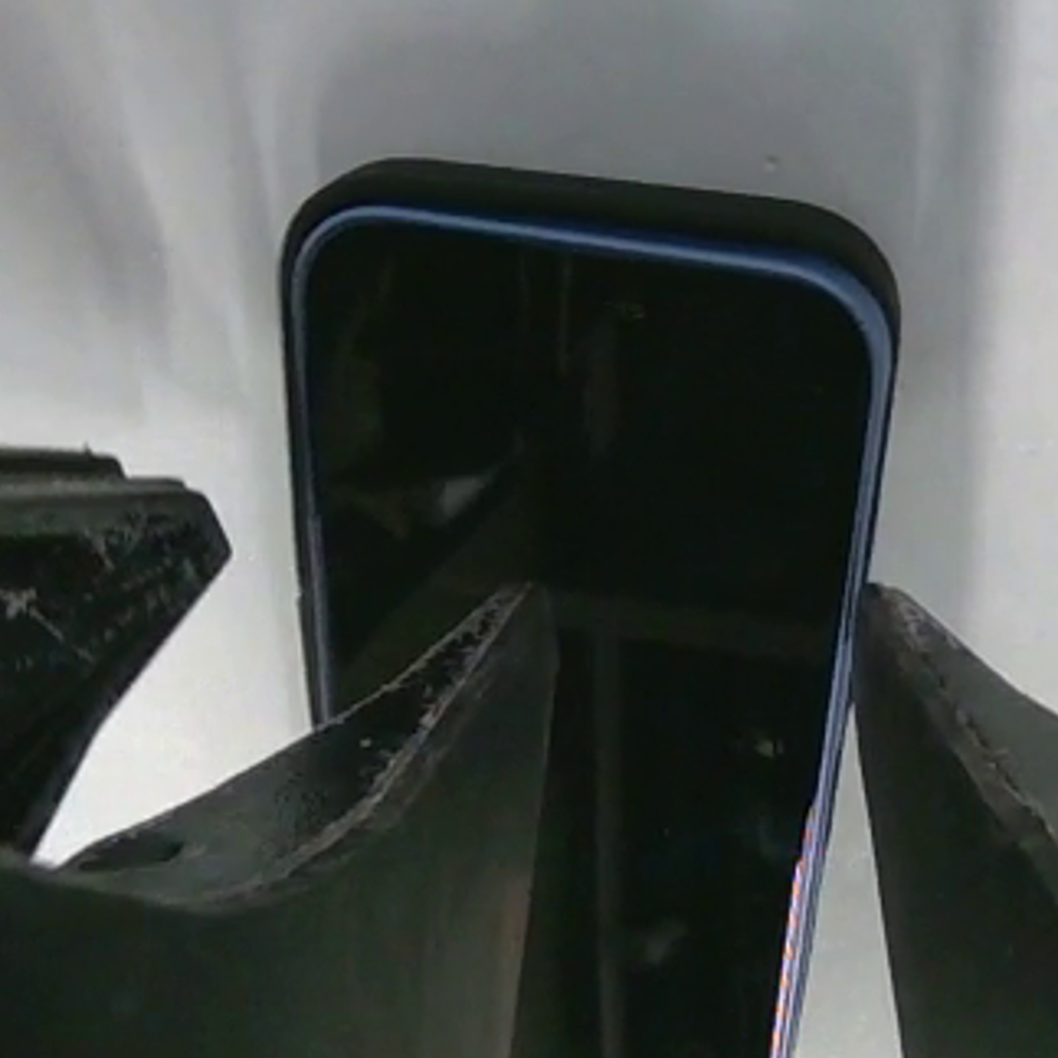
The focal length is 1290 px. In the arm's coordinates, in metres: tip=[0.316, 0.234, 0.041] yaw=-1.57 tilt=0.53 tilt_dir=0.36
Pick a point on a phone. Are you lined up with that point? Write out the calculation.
Phone: at (610, 394)
Going straight down, the gripper lands at: (717, 574)
Offset right in the image ≈ -0.012 m
Offset up in the image ≈ 0.023 m
Image right, in the arm's axes = (cos(yaw), sin(yaw)) = (cos(-1.57), sin(-1.57)) = (0.001, -1.000)
Image up, in the arm's axes = (-sin(yaw), cos(yaw)) = (1.000, 0.001)
Move = offset right * image right + offset up * image up = -0.012 * (0.001, -1.000) + 0.023 * (1.000, 0.001) = (0.023, 0.012) m
Target = tip + move = (0.316, 0.234) + (0.023, 0.012) = (0.339, 0.246) m
Distance to move = sqrt(0.023^2 + 0.012^2) = 0.026 m
Lined up (within 0.02 m)? 0.026 >= 0.02, so no
